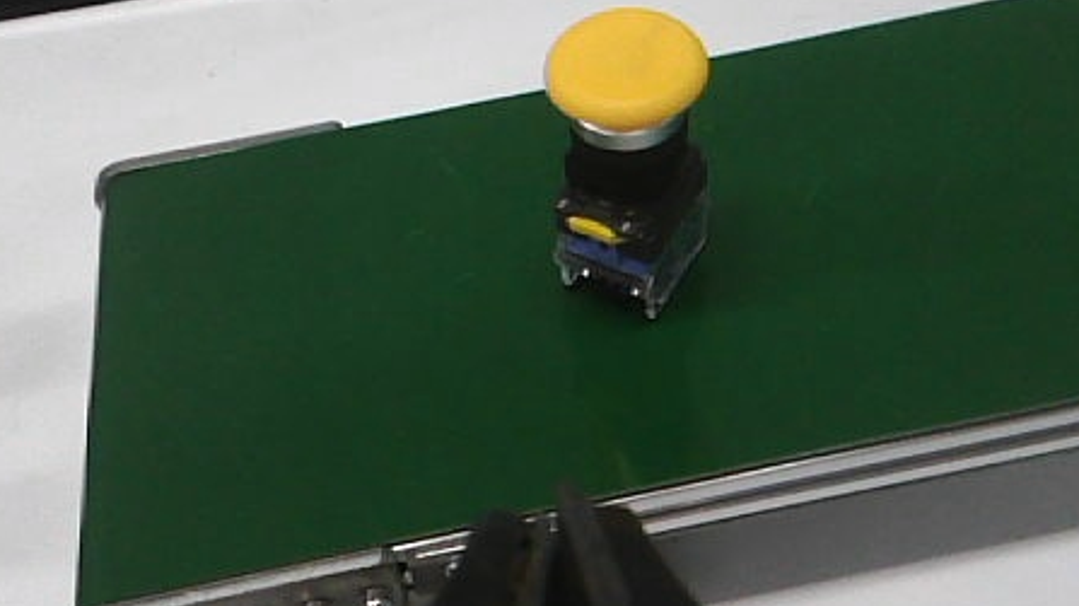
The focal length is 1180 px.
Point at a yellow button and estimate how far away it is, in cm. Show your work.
Pixel: (628, 68)
Endpoints: (546, 70), (708, 70)
Span in the image = 708 − 546 = 162 px
Physical span ≈ 3.6 cm
Distance from the camera = focal length × physical span ÷ span in the image = 1180 × 3.6 ÷ 162 = 26.2 cm
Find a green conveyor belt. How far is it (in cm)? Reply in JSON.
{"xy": [1010, 206], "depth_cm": 33.3}
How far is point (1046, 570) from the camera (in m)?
0.339
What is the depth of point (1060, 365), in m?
0.300
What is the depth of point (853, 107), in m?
0.362
